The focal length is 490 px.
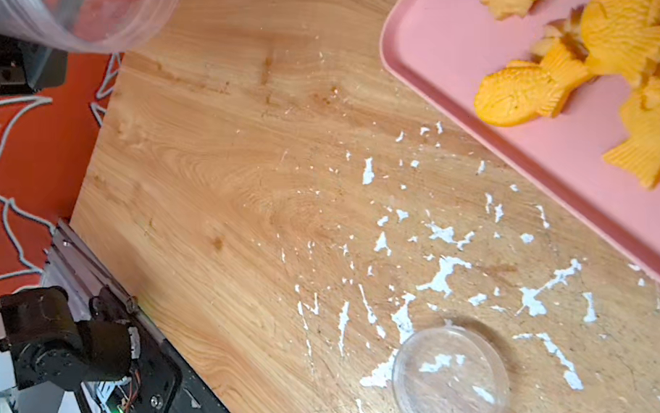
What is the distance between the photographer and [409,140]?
1.234ft

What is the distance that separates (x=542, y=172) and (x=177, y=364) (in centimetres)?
36.4

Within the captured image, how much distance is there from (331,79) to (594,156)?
20.6 centimetres

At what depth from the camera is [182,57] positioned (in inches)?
23.12

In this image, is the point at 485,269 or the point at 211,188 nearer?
the point at 485,269

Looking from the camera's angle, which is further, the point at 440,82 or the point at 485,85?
the point at 440,82

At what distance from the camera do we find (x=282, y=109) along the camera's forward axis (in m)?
0.463

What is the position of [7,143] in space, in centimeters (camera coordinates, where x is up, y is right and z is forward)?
(8.9, -47.1, 64.0)

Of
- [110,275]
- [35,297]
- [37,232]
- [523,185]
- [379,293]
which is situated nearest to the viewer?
[523,185]

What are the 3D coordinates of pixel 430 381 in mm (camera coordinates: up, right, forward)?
(-102, 59, 315)

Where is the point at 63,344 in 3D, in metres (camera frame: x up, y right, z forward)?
(-0.127, -0.262, 0.431)

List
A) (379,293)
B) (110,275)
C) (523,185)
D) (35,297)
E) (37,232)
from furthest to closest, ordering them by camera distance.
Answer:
1. (37,232)
2. (110,275)
3. (35,297)
4. (379,293)
5. (523,185)

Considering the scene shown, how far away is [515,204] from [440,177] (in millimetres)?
51

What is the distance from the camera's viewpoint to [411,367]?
0.325 metres

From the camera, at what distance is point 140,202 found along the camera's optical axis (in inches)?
23.05

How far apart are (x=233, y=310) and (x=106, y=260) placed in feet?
0.869

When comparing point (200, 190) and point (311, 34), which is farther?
point (200, 190)

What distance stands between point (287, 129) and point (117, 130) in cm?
33.6

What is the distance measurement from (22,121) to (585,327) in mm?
707

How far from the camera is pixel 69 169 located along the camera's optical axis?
71.3cm

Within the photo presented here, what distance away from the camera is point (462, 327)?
32.7 centimetres

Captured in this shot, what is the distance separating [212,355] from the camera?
45.1 cm

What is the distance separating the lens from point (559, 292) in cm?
30.1
